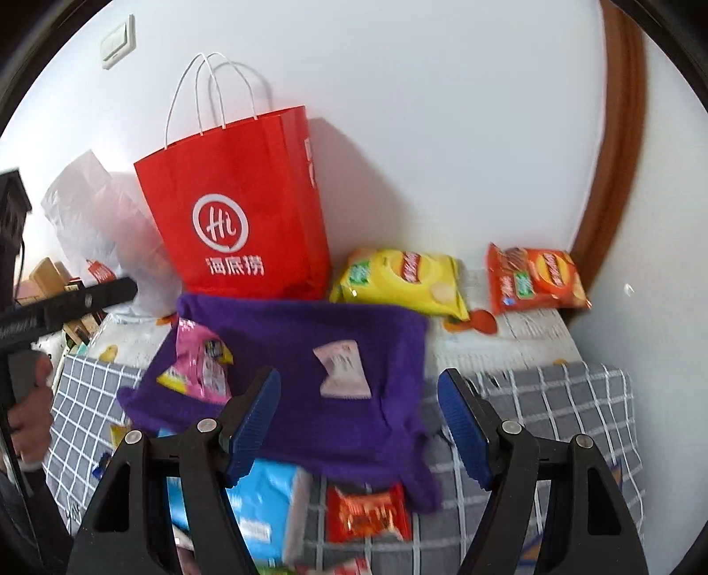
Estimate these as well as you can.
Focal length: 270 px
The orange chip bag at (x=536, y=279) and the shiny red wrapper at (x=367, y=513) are 0.39 m apart.
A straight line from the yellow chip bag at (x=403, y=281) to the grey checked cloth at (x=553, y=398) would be 0.26 m long.
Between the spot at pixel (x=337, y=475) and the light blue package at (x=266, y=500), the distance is 0.07 m.
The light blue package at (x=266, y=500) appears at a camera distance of 0.16 m.
